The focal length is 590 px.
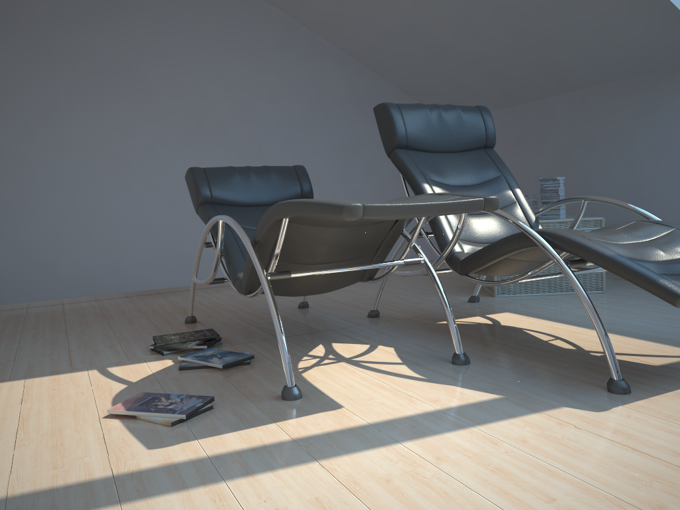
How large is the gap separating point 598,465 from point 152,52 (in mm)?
4686

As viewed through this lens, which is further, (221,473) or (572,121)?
(572,121)

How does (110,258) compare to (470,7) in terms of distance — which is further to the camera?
(110,258)

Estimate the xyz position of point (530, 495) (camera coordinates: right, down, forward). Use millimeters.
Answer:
(438, 554, 1356)

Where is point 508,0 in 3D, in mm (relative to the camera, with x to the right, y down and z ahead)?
(1155, -1743, 4042)

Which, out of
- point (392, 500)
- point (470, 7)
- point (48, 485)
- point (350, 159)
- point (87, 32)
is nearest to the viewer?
point (392, 500)

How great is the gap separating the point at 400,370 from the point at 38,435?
1.33 metres

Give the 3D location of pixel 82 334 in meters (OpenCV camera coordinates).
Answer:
(-1.53, 0.47, 3.49)

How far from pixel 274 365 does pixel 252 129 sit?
327 cm

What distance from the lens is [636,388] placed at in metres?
2.04

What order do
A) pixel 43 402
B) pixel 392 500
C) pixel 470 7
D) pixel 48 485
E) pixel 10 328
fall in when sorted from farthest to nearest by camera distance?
pixel 470 7 > pixel 10 328 > pixel 43 402 > pixel 48 485 > pixel 392 500

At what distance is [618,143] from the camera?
4.47m

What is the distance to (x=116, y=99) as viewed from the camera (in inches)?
191

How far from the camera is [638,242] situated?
2370mm

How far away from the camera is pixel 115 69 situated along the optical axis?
15.9 feet

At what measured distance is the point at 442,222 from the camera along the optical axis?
118 inches

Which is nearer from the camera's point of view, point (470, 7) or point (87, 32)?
point (470, 7)

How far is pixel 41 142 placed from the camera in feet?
15.2

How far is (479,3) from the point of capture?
419 cm

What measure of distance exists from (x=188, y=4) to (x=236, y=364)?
12.1 ft

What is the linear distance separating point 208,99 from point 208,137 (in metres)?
0.34

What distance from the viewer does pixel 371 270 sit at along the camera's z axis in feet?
9.63

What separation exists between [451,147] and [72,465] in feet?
8.43
